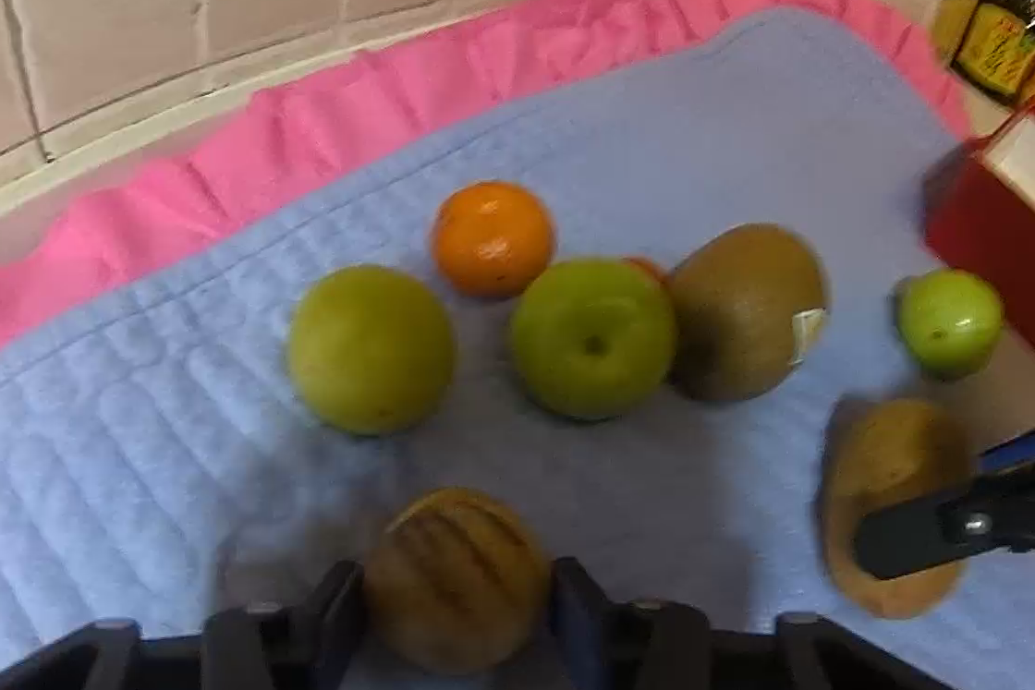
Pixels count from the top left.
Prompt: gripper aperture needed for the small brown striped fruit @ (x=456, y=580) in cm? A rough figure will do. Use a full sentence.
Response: For the small brown striped fruit @ (x=456, y=580), the width is 4 cm.

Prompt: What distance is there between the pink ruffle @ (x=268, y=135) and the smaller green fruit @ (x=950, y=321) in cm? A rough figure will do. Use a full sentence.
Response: The segment joining the pink ruffle and the smaller green fruit @ (x=950, y=321) has a length of 29 cm.

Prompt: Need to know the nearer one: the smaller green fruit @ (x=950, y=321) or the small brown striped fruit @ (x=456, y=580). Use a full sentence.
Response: Of the smaller green fruit @ (x=950, y=321) and the small brown striped fruit @ (x=456, y=580), nearest the camera position is the small brown striped fruit.

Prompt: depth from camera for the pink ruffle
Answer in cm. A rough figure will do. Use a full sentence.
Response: The z-distance from the camera to the pink ruffle is 25 cm.

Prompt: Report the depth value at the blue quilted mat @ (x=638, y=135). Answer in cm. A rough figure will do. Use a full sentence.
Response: The depth at the blue quilted mat is 31 cm.

